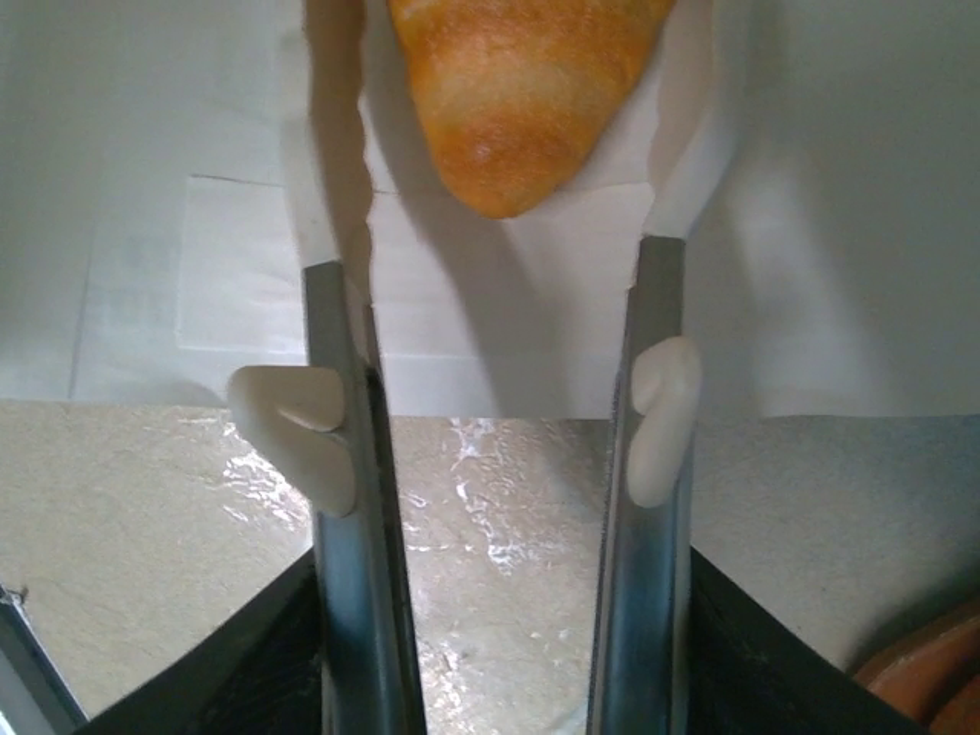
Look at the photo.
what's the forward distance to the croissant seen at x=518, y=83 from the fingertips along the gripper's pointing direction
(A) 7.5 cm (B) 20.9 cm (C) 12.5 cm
(A) 7.5 cm

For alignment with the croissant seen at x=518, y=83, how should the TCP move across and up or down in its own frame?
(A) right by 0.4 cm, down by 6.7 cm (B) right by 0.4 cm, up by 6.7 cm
(B) right by 0.4 cm, up by 6.7 cm

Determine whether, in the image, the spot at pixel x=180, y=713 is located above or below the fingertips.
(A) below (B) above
(A) below

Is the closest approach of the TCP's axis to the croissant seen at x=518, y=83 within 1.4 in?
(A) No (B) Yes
(A) No

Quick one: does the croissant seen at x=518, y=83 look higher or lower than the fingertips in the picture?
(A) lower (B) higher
(B) higher

